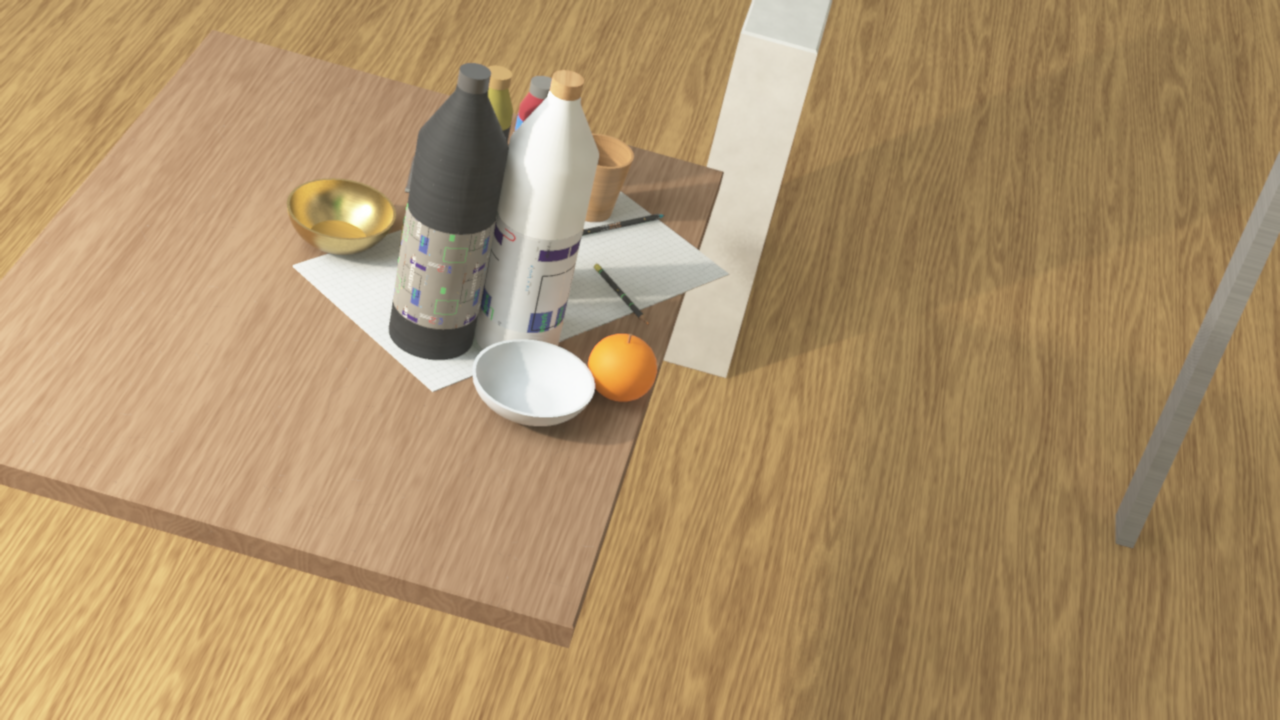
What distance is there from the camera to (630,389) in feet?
6.652

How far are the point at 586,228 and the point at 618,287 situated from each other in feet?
0.398

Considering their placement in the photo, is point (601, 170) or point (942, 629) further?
point (942, 629)

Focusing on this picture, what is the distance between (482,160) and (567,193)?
0.300 ft

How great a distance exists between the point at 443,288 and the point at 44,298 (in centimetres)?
39.6

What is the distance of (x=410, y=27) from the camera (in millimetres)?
4394

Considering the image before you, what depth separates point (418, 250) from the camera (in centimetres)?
198.1

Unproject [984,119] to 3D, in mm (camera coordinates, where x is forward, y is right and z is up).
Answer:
(4578, 775, 541)

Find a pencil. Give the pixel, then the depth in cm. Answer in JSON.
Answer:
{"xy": [620, 292], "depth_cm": 220.0}

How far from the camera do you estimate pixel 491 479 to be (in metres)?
1.927

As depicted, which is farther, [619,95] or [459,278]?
[619,95]

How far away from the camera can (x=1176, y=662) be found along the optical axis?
3.249 meters

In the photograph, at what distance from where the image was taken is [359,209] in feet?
7.249

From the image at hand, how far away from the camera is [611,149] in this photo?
2.313 metres

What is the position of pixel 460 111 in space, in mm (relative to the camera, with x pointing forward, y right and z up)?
(1907, -168, 233)

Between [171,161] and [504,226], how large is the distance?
0.466 metres

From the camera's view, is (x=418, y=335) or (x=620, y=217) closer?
(x=418, y=335)

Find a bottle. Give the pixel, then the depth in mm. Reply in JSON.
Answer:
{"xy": [449, 222], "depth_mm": 1952}

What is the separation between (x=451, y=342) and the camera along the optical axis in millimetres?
2045
